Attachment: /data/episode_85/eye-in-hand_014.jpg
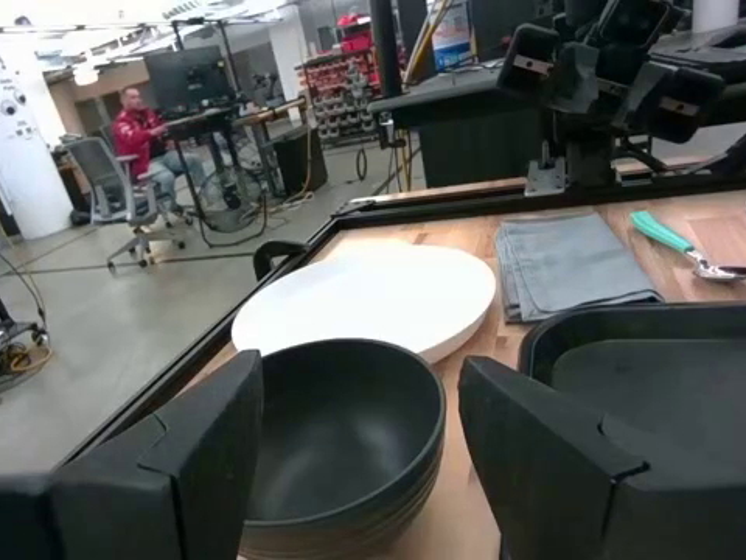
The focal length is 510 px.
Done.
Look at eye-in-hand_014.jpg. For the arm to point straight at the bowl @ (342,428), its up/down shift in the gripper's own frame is 13.8 cm down.
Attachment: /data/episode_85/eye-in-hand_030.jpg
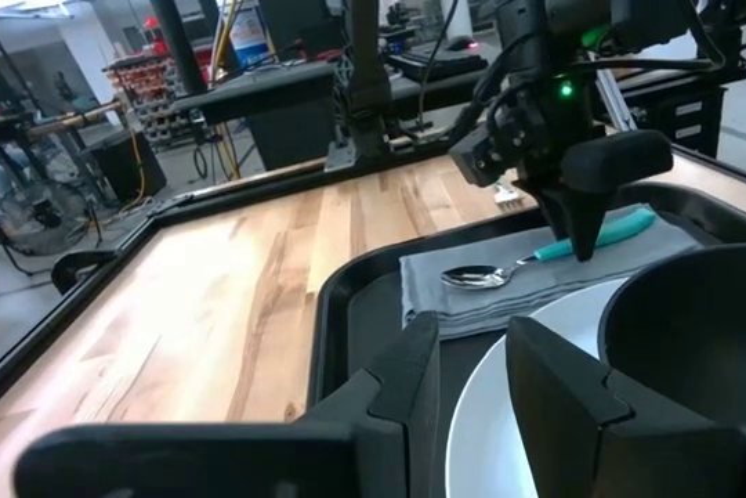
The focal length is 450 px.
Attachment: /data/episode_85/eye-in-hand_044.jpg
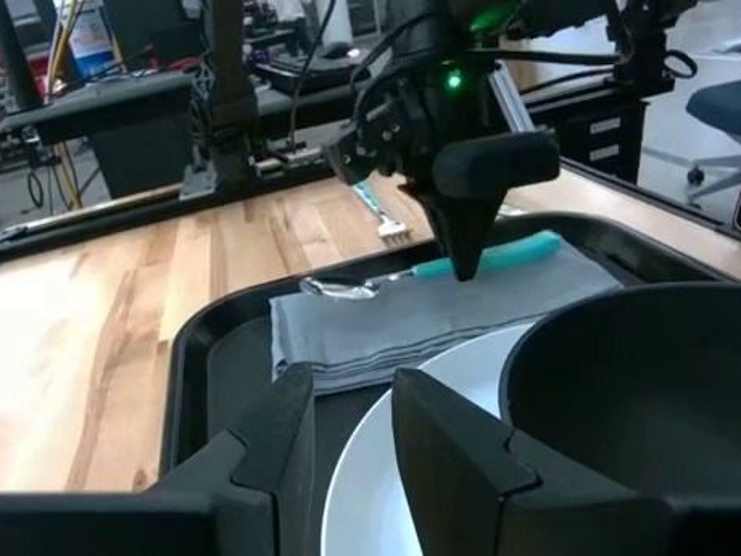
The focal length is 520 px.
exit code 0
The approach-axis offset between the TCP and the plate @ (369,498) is 9.4 cm.
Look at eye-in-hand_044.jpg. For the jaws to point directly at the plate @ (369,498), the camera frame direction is down.
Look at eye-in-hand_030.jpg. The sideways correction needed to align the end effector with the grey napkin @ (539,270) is 7.8 cm to the right.
